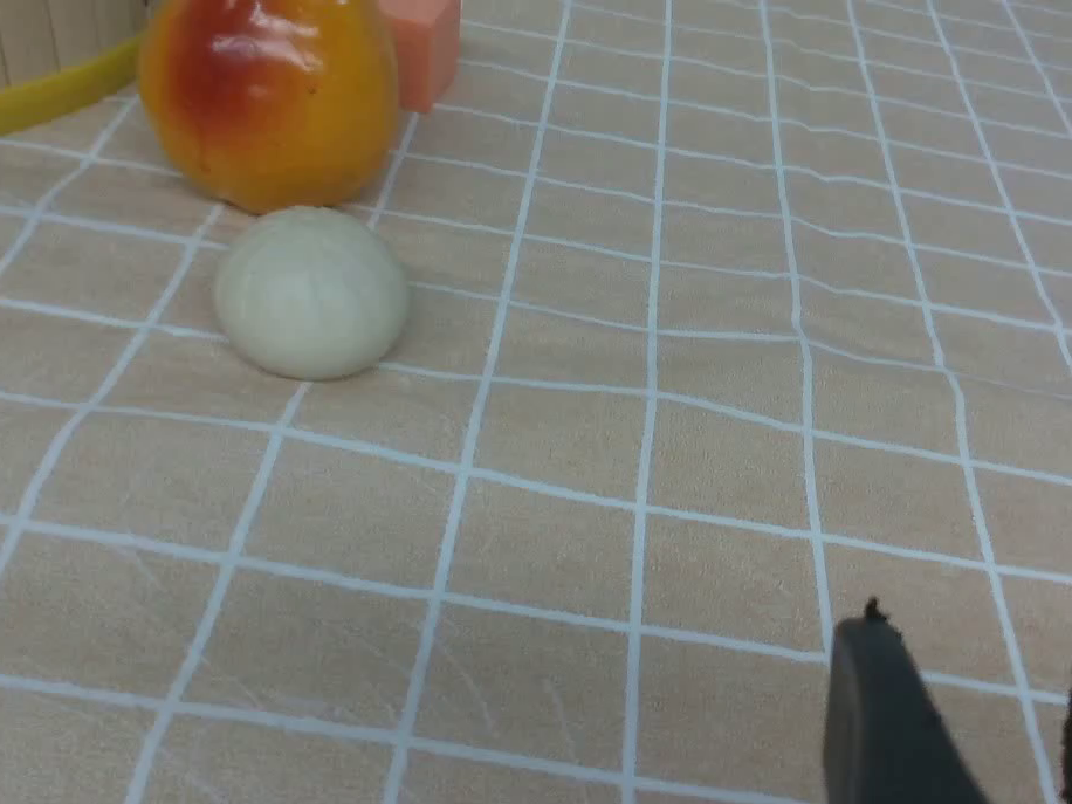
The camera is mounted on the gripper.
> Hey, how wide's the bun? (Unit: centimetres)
5.3
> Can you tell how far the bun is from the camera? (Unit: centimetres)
27.9
